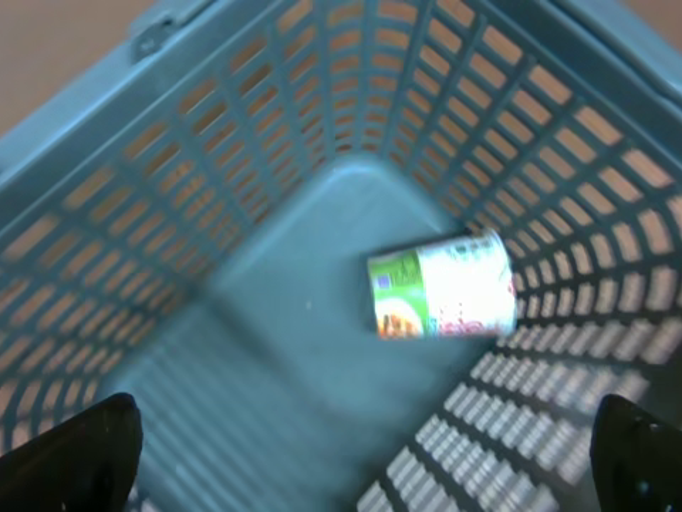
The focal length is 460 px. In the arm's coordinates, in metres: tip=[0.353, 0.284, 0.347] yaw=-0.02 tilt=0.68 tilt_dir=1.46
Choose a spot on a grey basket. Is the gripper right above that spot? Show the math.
Grey basket: at (296, 135)
Where the gripper would land: (328, 376)
Offset right in the image ≈ -0.032 m
Offset up in the image ≈ 0.180 m
Image right, in the arm's axes = (cos(yaw), sin(yaw)) = (cos(-0.02), sin(-0.02)) = (1.000, -0.020)
Image up, in the arm's axes = (-sin(yaw), cos(yaw)) = (0.020, 1.000)
Move = offset right × image right + offset up × image up = -0.032 × (1.000, -0.020) + 0.180 × (0.020, 1.000) = (-0.028, 0.181) m
Target = tip + move = (0.353, 0.284) + (-0.028, 0.181) = (0.325, 0.465) m
Length of the move = √((-0.028)² + 0.181²) = 0.183 m
Lined up (within 0.02 m)? 0.183 ≥ 0.02, so no
